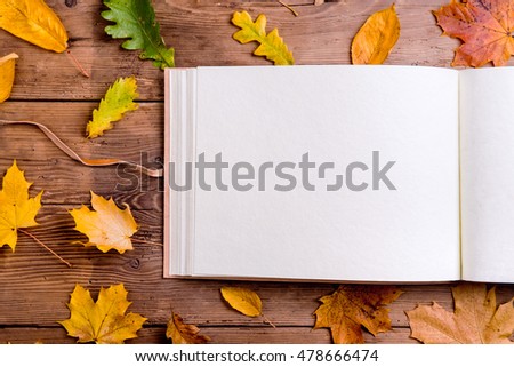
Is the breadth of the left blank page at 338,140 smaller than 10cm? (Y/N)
N.
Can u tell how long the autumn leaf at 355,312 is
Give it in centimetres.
9.9cm.
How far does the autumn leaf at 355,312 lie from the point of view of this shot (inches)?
39.9in.
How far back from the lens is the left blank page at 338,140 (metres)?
0.986m.
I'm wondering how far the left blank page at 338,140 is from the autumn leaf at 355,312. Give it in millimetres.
187mm.
